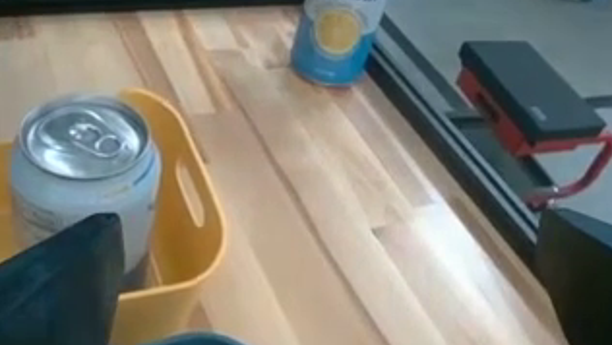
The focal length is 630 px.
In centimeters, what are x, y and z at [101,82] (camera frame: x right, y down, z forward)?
(-16.0, -7.1, 48.3)

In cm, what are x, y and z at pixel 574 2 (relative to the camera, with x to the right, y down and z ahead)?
(134.5, -85.2, 313.3)

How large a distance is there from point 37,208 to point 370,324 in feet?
0.695

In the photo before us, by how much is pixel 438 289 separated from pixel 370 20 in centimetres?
22.1

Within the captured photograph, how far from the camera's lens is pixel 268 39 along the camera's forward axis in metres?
0.583

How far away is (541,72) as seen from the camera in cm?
172.6

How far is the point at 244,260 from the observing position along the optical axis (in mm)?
393

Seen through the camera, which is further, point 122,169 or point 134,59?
point 134,59

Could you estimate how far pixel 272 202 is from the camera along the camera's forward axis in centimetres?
43.4

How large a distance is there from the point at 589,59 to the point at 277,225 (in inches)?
104.46

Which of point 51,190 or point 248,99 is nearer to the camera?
point 51,190

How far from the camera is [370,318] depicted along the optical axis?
385mm

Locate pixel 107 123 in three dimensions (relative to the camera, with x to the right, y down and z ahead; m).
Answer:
(-0.087, -0.022, 0.273)

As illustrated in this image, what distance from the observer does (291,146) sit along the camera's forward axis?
0.481 meters

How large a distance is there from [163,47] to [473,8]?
252.3cm

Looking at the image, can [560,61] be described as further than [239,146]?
Yes

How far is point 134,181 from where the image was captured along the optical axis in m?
0.259

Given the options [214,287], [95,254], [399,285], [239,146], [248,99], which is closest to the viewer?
[95,254]

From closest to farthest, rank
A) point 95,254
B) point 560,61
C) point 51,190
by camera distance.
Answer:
point 95,254 → point 51,190 → point 560,61

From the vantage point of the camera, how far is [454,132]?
20.52 inches

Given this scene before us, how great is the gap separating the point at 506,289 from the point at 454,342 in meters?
0.065

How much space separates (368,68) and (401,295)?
0.246 meters

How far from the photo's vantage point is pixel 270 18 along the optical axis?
61.0 cm
